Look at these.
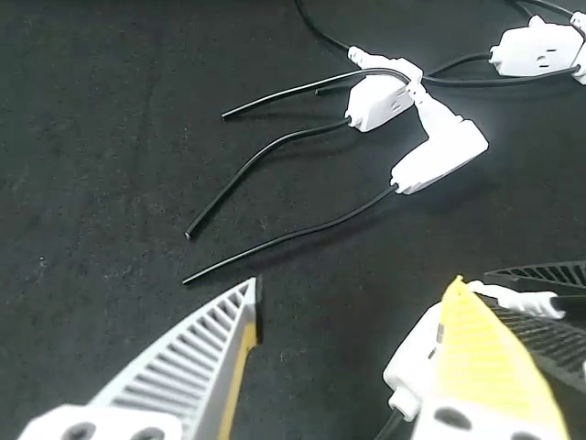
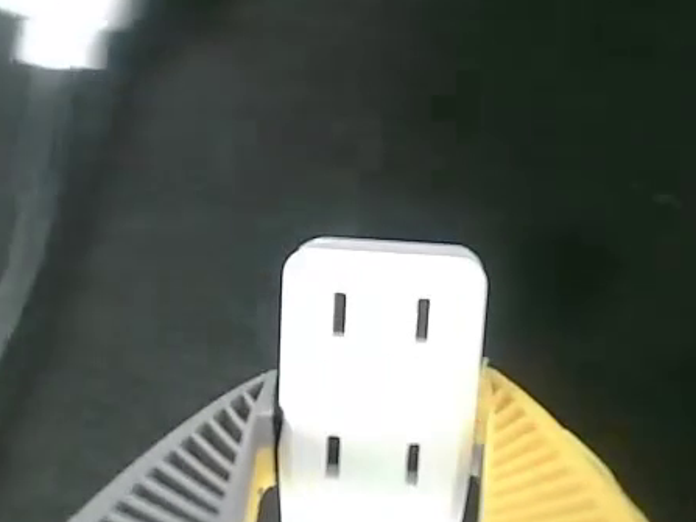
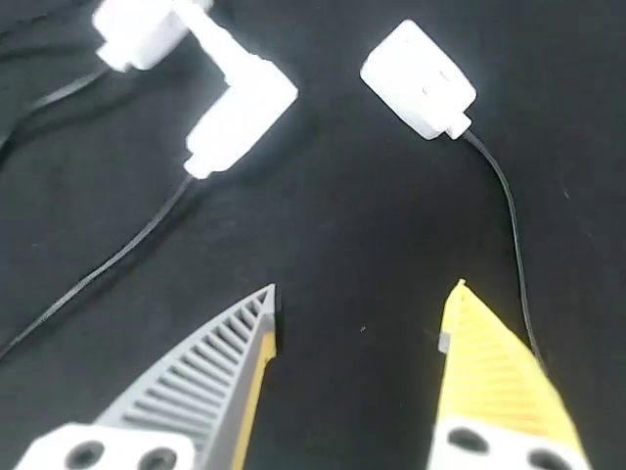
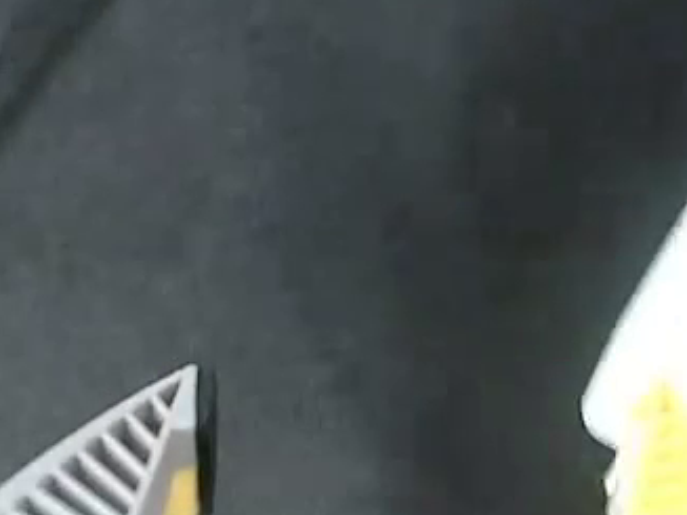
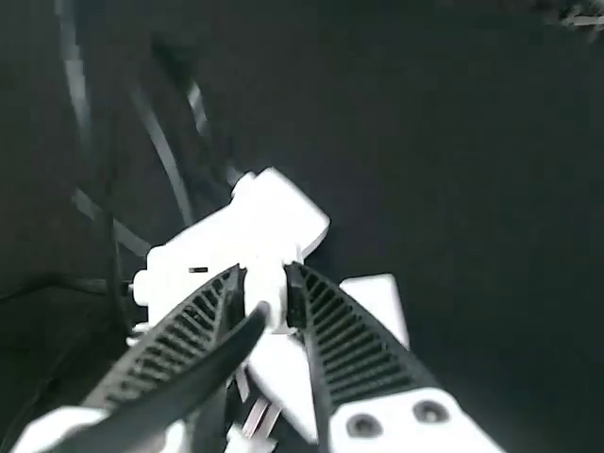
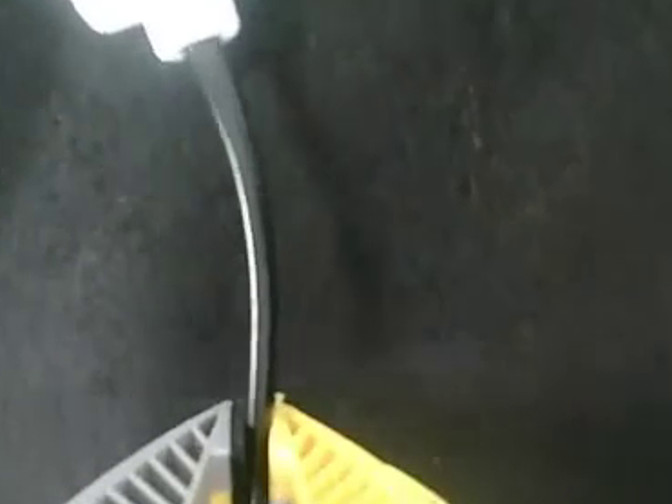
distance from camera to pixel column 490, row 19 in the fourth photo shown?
Its depth is about 17.2 cm.
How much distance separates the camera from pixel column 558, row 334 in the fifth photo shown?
It's about 23.7 cm away.
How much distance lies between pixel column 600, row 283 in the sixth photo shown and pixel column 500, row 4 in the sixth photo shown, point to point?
Roughly 4.5 cm in a straight line.
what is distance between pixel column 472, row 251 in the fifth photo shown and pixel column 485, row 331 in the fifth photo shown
About 4.6 cm, straight-line.
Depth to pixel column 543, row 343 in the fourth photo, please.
I'd say 16.6 cm.
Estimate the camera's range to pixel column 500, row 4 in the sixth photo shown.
The camera is 12.4 cm from pixel column 500, row 4 in the sixth photo shown.
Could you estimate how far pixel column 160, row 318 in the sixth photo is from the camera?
It's about 13.0 cm away.
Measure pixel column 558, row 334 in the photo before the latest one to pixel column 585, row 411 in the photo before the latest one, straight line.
About 4.0 cm.
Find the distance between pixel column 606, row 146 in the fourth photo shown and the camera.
Close to 16.8 cm.
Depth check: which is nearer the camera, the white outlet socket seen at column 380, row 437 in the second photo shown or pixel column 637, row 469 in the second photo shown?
Closer: the white outlet socket seen at column 380, row 437 in the second photo shown
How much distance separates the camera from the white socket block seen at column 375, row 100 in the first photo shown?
Roughly 25.5 cm from the viewpoint.
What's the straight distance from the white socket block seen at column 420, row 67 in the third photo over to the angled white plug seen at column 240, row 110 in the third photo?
Straight line: 8.7 cm.
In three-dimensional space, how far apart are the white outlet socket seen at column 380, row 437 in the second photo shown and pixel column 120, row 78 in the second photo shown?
About 8.5 cm apart.
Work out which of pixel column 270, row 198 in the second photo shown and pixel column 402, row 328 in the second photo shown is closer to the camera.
Pixel column 402, row 328 in the second photo shown.
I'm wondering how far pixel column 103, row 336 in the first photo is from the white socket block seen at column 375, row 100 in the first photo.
Around 20.0 cm.
